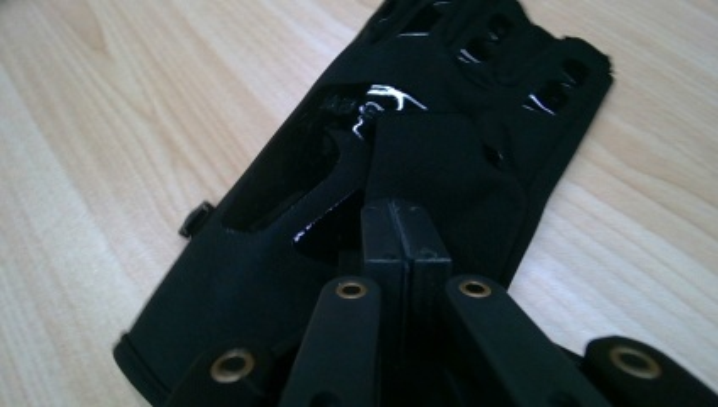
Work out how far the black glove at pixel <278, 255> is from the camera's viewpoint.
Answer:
Looks like 10.2 centimeters.
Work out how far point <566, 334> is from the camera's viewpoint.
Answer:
Looks like 11.4 centimeters.
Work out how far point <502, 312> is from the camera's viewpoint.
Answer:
Looks like 6.1 centimeters.
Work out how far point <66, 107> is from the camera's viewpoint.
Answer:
Looks like 15.3 centimeters.
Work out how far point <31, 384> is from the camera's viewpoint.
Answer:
Looks like 10.9 centimeters.
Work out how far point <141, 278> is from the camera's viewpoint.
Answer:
Looks like 12.3 centimeters.
